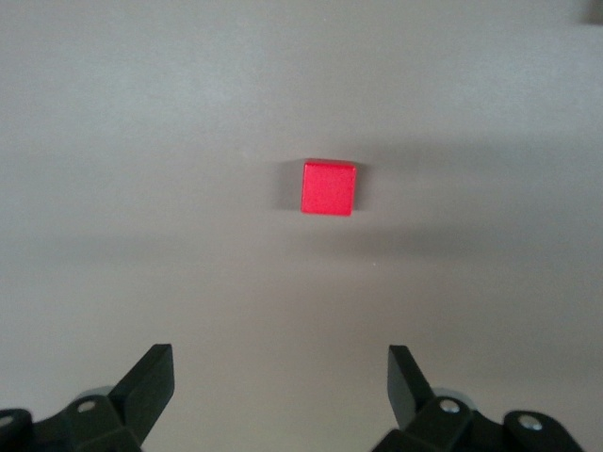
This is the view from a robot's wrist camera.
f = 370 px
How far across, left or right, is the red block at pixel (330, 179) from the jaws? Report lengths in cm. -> Right by 3.5 cm.
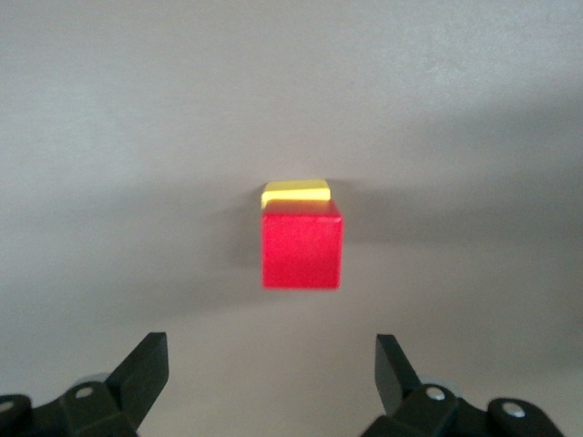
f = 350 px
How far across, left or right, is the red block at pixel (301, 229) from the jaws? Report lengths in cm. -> Right by 1.4 cm.
